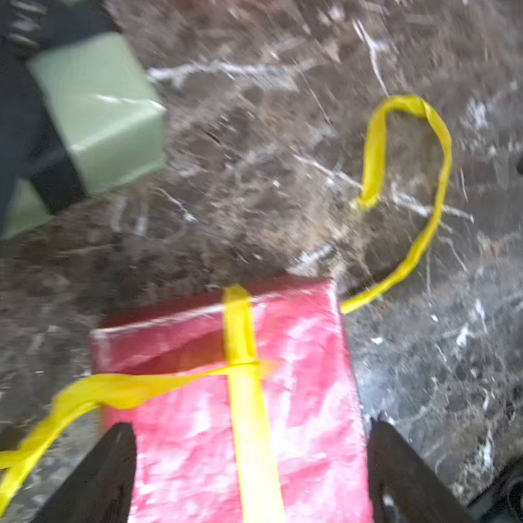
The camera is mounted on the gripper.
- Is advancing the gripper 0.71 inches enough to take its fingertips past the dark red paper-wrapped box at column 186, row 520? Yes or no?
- no
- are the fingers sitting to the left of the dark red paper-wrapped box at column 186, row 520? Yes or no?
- no
